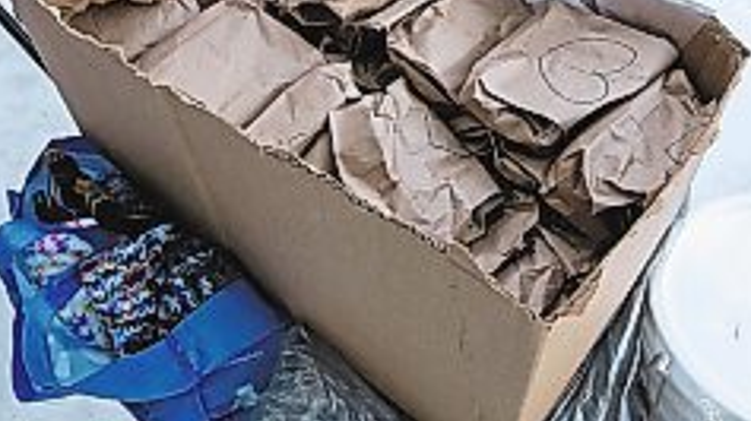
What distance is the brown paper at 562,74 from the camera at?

102.7 cm.

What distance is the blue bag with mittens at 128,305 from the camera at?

105.0 cm.

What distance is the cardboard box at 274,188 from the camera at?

94.8 cm.

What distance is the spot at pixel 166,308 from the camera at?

106.1 cm.

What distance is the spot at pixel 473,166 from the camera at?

102.0 cm.

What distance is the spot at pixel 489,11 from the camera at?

112.7 cm.

